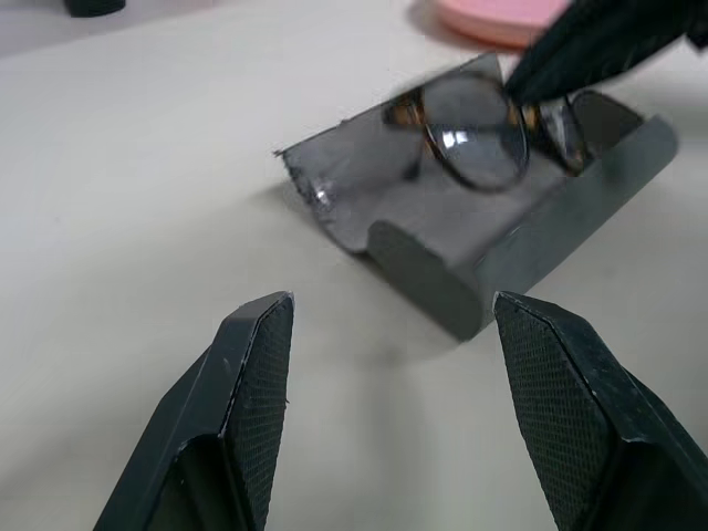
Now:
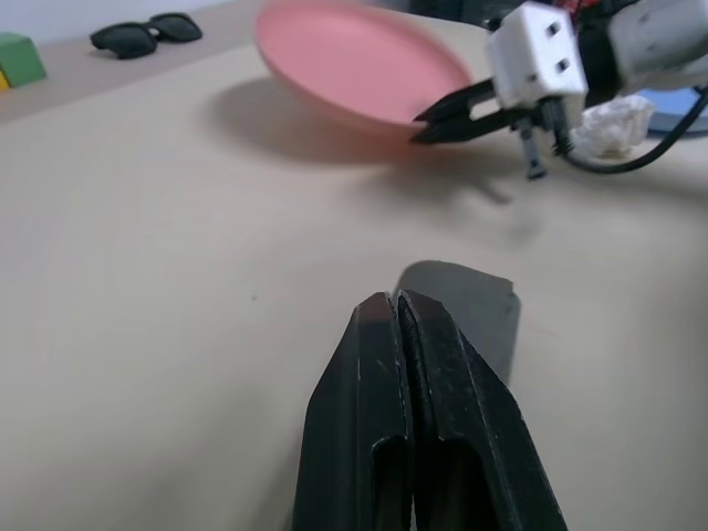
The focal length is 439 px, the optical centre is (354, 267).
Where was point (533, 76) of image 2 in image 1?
out of view
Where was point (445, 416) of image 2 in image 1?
on the gripper
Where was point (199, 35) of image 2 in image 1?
out of view
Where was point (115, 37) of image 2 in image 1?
out of view
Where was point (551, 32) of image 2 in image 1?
out of view
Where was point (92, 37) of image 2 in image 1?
out of view
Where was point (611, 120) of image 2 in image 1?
out of view
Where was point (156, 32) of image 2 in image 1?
out of view
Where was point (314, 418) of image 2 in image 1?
on the gripper
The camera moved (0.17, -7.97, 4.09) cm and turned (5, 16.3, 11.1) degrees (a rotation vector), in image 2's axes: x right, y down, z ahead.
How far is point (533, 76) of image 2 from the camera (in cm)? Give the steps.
Match in image 1: out of view, so can't triangulate
Depth ≈ 22.7 cm
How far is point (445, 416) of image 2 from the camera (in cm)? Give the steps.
Match in image 1: it moves with the camera, so can't triangulate
Depth ≈ 5.9 cm
